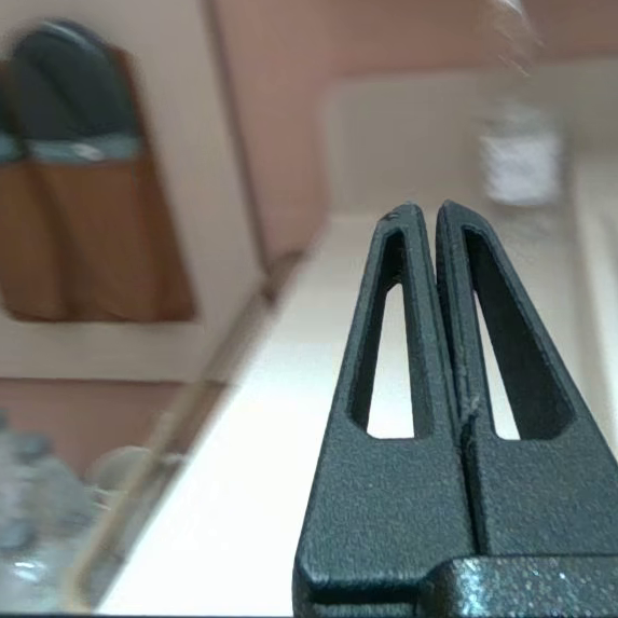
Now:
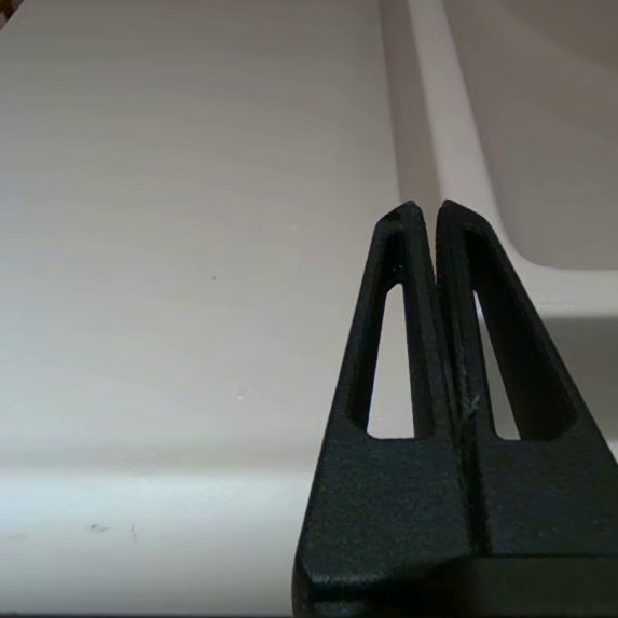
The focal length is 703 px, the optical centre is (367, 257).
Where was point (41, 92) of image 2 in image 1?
[304, 371]
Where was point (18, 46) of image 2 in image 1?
[287, 331]
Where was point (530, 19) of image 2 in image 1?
out of view
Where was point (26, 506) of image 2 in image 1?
out of view
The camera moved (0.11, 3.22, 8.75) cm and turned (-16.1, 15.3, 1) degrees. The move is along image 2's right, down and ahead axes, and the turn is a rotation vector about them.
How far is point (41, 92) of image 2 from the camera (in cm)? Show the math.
In image 1: (304, 371)
Lens distortion: small
With the camera's turn undone = (304, 371) rotated by (16.1, -15.3, -1) degrees = (105, 175)
Disparity in y = 175 - 92 = 83 px
Pixels from centre = 175 - 257 = -82 px
Depth = (focal length × move down - pixels from centre × move ahead) / disparity = (703 × 3.22 - (-82) × 8.75) / 83 = (2263.66 - (-717.5)) / 83 = 2981.16 / 83 = 35.9 cm
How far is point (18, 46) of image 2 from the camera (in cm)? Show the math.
In image 1: (287, 331)
Lens distortion: small
With the camera's turn undone = (287, 331) rotated by (16.1, -15.3, -1) degrees = (82, 132)
Disparity in y = 132 - 46 = 86 px
Pixels from centre = 132 - 257 = -125 px
Depth = (focal length × move down - pixels from centre × move ahead) / disparity = (703 × 3.22 - (-125) × 8.75) / 86 = (2263.66 - (-1093.75)) / 86 = 3357.41 / 86 = 39.0 cm
